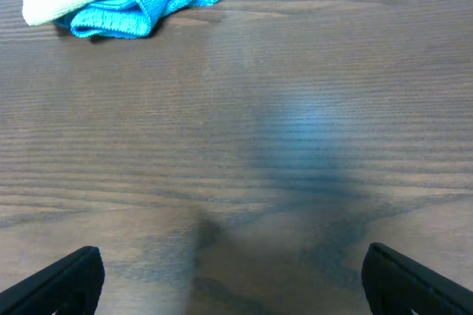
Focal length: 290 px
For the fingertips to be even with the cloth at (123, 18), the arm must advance 21 cm.
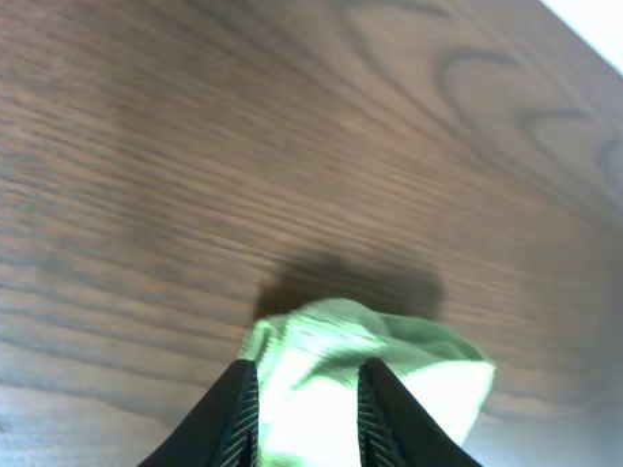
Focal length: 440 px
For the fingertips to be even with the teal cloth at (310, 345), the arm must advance 9 cm.
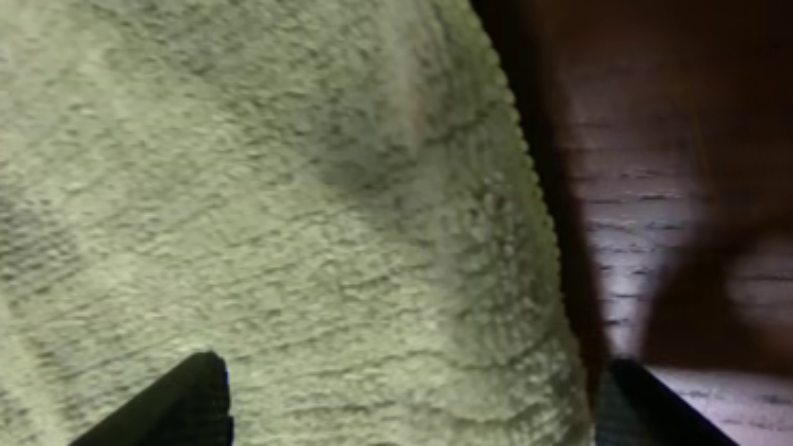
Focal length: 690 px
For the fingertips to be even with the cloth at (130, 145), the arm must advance 5 cm.
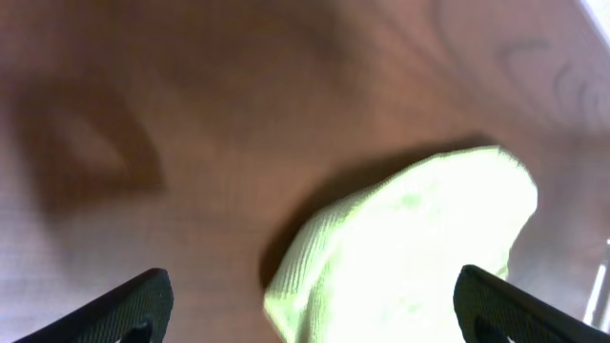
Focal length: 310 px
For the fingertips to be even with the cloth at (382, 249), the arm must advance 9 cm.
